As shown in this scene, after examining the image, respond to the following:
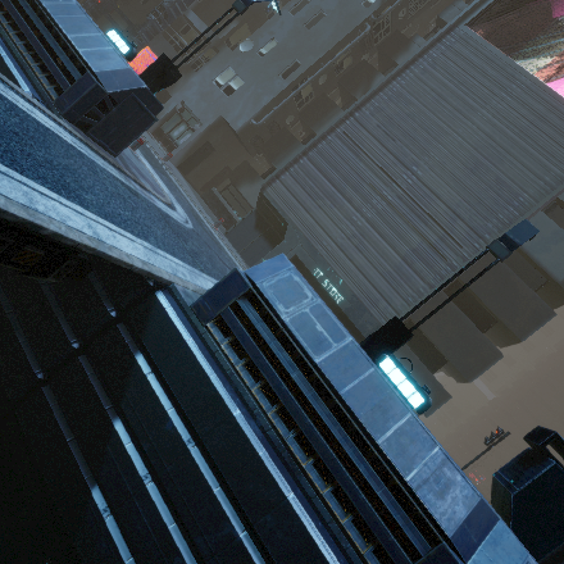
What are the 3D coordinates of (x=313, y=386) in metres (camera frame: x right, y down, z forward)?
(0.55, 1.81, 7.13)

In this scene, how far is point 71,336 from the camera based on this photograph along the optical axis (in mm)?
7930

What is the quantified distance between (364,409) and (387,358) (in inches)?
68.1

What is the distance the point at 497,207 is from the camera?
1702cm

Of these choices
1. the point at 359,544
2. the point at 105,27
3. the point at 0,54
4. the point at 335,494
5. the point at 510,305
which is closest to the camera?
the point at 359,544

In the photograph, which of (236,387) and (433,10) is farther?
(433,10)

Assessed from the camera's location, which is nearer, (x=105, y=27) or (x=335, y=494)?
(x=335, y=494)

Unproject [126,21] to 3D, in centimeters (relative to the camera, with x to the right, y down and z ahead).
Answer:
(-935, -1568, 2477)

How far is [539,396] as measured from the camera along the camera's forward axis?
71534 mm

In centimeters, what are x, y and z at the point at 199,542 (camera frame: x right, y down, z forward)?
(-128, 405, 641)

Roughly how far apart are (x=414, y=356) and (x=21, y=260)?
1695 cm

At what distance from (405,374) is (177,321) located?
4.53m

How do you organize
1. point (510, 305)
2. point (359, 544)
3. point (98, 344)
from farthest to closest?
point (510, 305) → point (98, 344) → point (359, 544)

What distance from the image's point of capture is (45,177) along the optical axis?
6.33 meters

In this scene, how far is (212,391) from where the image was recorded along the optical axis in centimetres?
690

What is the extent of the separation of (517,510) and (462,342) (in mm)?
12102

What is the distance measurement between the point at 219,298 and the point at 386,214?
12.5 meters

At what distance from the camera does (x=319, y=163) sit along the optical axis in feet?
64.5

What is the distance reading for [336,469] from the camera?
6526 mm

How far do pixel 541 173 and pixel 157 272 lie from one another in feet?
54.6

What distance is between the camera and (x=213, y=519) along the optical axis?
6.43 metres

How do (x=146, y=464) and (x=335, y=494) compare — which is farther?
(x=146, y=464)

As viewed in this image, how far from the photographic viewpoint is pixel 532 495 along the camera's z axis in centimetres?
766
